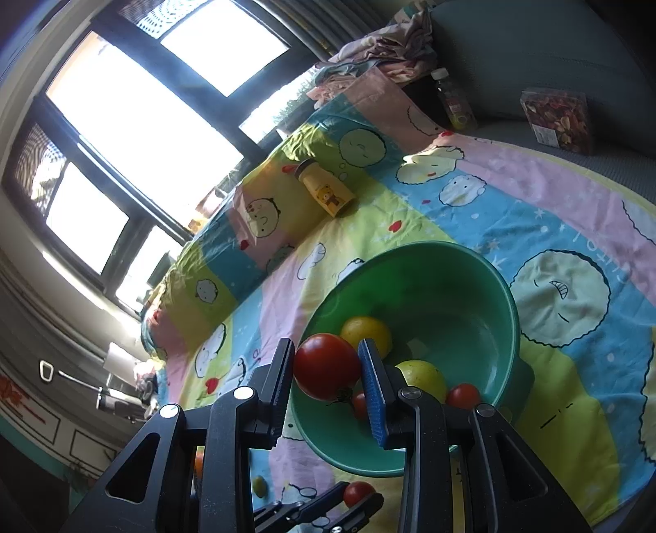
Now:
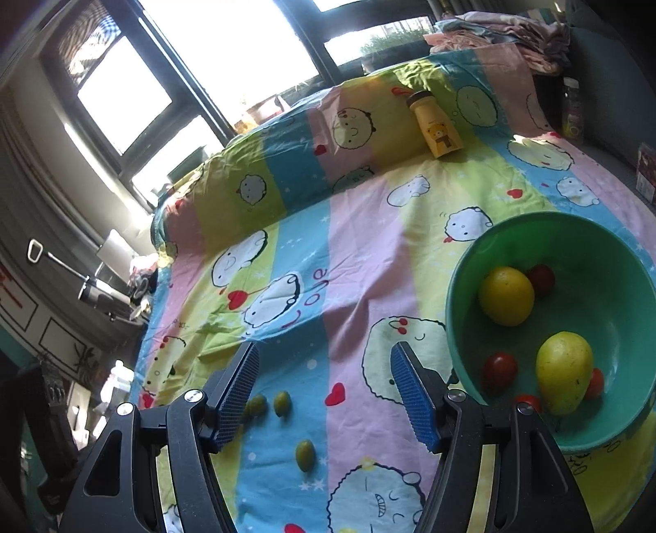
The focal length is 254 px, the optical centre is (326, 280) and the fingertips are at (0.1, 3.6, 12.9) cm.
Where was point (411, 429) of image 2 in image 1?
[311, 457]
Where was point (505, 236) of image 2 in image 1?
[351, 290]
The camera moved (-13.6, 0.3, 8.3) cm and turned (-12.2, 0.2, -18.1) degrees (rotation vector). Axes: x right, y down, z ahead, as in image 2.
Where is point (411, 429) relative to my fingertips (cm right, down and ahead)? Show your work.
In image 1: (311, 457)
Lens distortion: too large to triangulate
Depth ≈ 16.5 cm
Right of the camera ≈ 6.6 cm
Down from the camera ≈ 11.7 cm
Offset = (right, down, depth) - fingertips = (6.6, 11.7, 16.5) - (0.1, 3.6, 12.9) = (6.5, 8.1, 3.6) cm
If I closed now, would that point be between the fingertips? no
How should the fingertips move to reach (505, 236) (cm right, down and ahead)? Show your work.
In image 1: (351, 290)
Lens distortion: too large to triangulate
Depth ≈ 18.6 cm
Right of the camera ≈ 16.3 cm
Down from the camera ≈ -4.0 cm
Offset = (right, down, depth) - fingertips = (16.3, -4.0, 18.6) - (0.1, 3.6, 12.9) = (16.2, -7.6, 5.7) cm
If I closed now, would that point be between the fingertips? no
